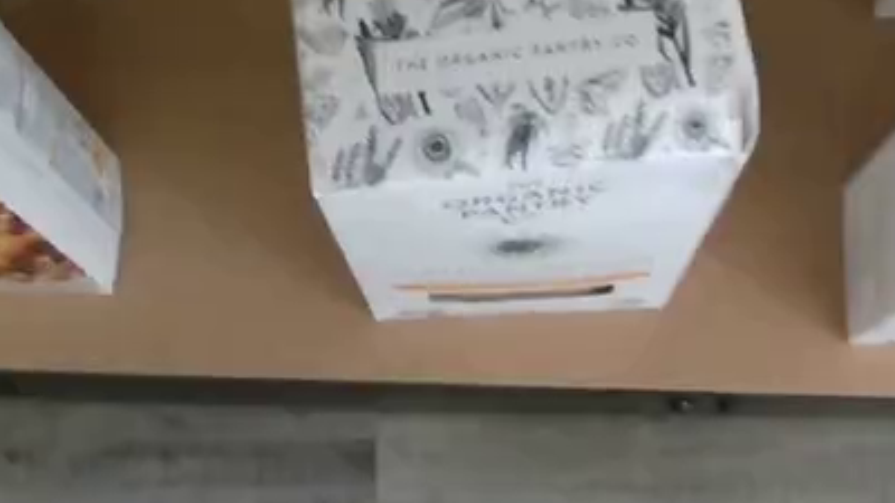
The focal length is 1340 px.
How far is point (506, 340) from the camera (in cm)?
54.9
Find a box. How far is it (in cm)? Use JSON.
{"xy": [531, 128], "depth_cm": 36.8}
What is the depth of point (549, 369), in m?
0.548
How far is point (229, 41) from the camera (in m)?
0.564
